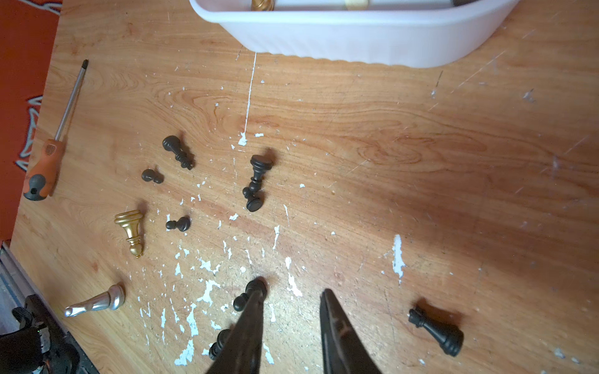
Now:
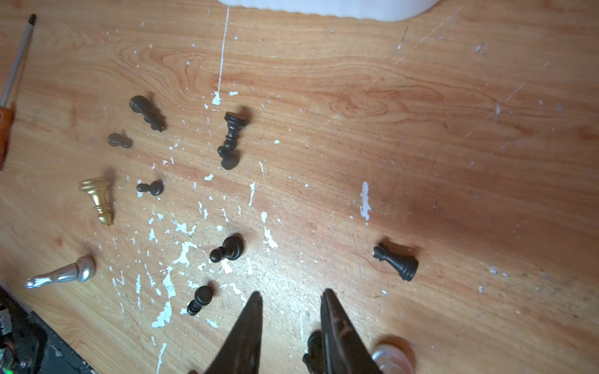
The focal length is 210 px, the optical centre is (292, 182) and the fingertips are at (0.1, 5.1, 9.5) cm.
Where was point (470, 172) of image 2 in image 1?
[523, 234]
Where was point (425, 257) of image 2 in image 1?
[470, 326]
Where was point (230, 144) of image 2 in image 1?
[255, 186]
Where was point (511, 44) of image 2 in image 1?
[568, 91]
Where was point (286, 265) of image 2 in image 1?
[311, 317]
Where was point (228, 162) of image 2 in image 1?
[252, 205]
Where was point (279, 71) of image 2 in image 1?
[305, 114]
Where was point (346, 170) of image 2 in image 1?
[376, 220]
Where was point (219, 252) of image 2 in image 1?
[242, 300]
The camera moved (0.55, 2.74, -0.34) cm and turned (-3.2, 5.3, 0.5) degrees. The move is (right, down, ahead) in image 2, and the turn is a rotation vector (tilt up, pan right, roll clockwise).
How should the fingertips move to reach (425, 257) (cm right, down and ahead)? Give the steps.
In image 1: (470, 326)
Lens distortion: small
With the camera's turn undone = (470, 326) rotated by (3.2, -5.3, -0.5) degrees = (435, 299)
Disparity in y = 299 − 257 = 42 px
Pixels from centre = 299 − 182 = 117 px
Depth = (focal length × move down − pixels from centre × move ahead) / disparity = (210 × 2.74 − 117 × (-0.34)) / 42 = (575.4 − (-39.78)) / 42 = 615.18 / 42 = 14.6 cm
Right of the camera ≈ 9.2 cm
Down from the camera ≈ 4.9 cm
Offset = (right, down, depth) − fingertips = (9.2, 4.9, 14.6) − (0.1, 5.1, 9.5) = (9.1, -0.2, 5.1) cm
Would the fingertips close on that exact spot? no
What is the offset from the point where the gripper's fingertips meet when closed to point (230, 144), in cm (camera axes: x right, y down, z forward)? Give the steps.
In image 1: (255, 186)
Lens distortion: small, but non-square pixels can throw off triangulation
Estimated depth ≈ 20.4 cm
Right of the camera ≈ -6.1 cm
Down from the camera ≈ -3.4 cm
Offset = (right, down, depth) − fingertips = (-6.1, -3.4, 20.4) − (0.1, 5.1, 9.5) = (-6.2, -8.5, 10.9) cm
Would the fingertips close on that exact spot? no
